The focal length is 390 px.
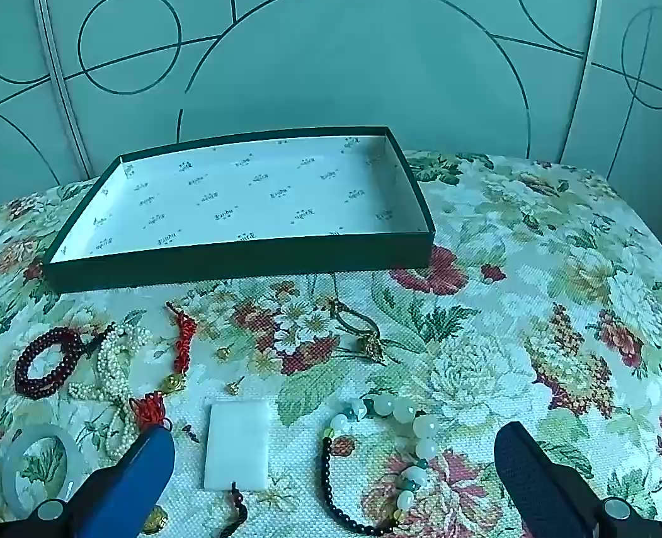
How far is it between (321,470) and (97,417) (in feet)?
0.50

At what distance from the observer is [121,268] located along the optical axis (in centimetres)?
28.0

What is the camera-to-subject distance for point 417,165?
43.7 centimetres

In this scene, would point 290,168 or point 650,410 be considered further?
point 290,168

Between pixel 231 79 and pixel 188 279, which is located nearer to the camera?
pixel 188 279

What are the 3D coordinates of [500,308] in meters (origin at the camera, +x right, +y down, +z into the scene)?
(0.126, 0.027, 0.270)

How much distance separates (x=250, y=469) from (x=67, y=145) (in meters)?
0.55

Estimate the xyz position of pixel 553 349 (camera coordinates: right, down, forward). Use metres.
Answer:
(0.159, 0.053, 0.239)

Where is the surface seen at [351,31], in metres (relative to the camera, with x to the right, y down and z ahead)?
(0.024, -0.291, 0.408)

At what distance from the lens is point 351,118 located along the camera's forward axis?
1.592ft

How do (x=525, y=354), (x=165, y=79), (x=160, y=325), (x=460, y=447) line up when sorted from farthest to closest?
1. (x=165, y=79)
2. (x=160, y=325)
3. (x=525, y=354)
4. (x=460, y=447)

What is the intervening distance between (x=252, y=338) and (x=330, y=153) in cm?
27.4

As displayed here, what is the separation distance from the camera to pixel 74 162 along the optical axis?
492mm

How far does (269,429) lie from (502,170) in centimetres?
40.3

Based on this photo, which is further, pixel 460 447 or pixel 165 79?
pixel 165 79

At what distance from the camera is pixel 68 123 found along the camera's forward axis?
0.45 meters

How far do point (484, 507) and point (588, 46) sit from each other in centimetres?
57.4

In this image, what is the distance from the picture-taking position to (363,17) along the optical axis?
39.6 centimetres

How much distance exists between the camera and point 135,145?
1.610ft

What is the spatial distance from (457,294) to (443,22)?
1.147 ft

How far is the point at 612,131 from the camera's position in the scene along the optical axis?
498 millimetres

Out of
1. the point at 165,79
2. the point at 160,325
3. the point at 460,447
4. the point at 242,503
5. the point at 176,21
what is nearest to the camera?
the point at 242,503

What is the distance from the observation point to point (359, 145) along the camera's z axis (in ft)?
1.46
